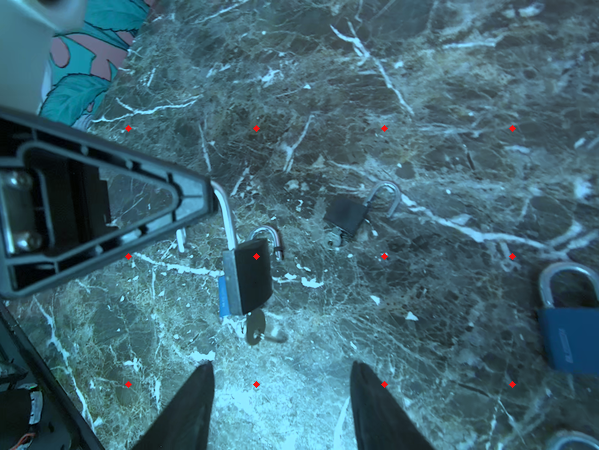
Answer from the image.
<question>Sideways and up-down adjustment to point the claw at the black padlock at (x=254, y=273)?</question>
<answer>Left 0.010 m; up 0.021 m.</answer>
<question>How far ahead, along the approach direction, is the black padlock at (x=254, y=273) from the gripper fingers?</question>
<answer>0.033 m.</answer>
